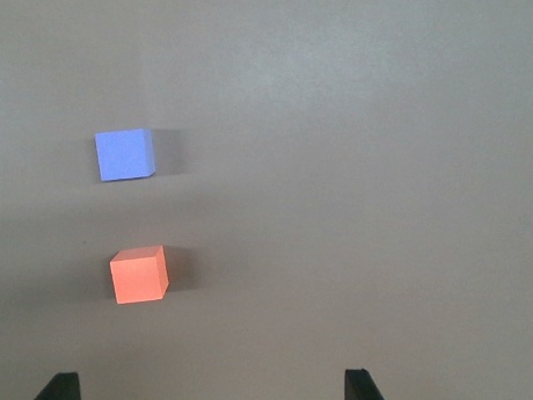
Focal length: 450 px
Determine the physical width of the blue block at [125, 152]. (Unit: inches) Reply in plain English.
For the blue block at [125, 152], the width is 2.7 in.
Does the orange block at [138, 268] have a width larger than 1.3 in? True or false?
true
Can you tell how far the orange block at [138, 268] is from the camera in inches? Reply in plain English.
The orange block at [138, 268] is at a depth of 23.3 in.
